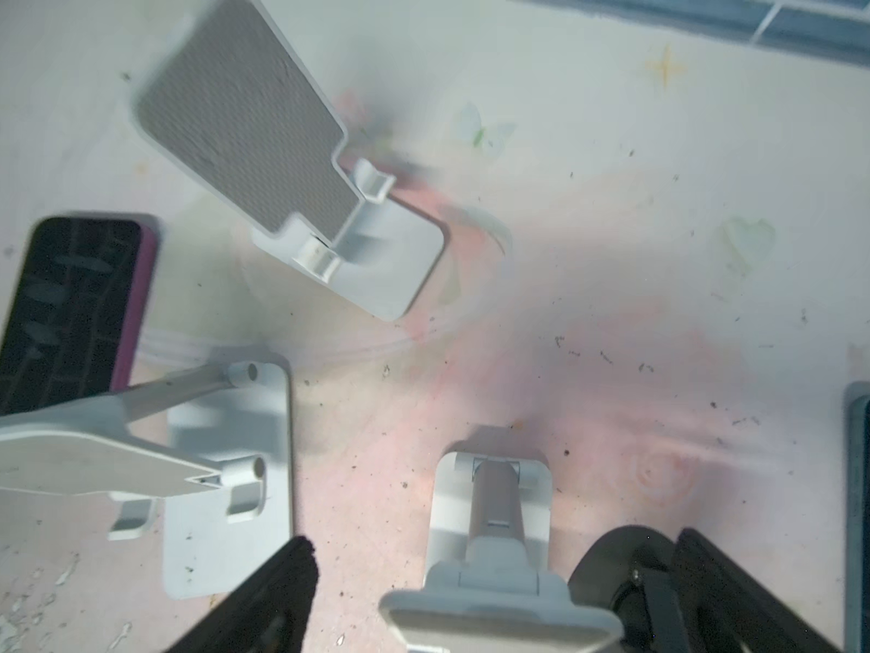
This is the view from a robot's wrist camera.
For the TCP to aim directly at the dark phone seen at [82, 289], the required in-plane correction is 24.2 cm to the left and 1.5 cm up.
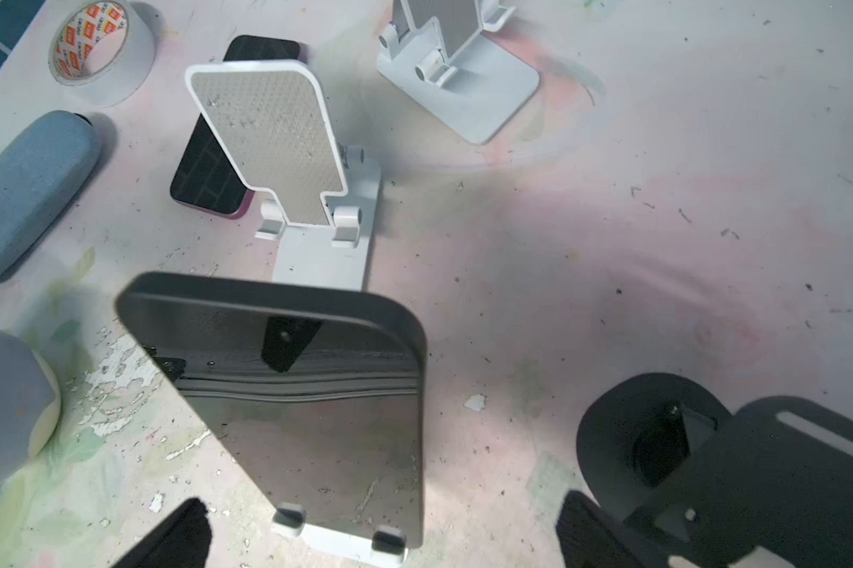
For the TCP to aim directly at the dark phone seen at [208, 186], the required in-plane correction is 13.2 cm to the left and 4.0 cm up.
